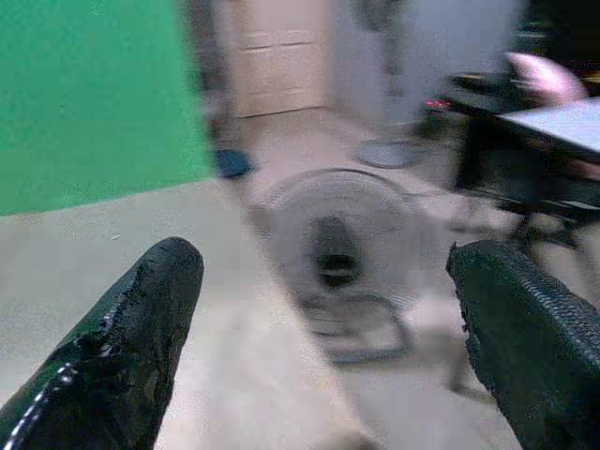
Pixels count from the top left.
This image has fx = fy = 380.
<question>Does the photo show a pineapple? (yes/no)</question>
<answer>no</answer>
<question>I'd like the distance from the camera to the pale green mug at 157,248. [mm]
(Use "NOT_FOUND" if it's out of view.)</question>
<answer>NOT_FOUND</answer>
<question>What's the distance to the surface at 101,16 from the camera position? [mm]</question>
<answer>346mm</answer>
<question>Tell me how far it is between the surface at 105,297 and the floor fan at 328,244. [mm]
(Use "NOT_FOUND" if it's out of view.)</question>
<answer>859mm</answer>
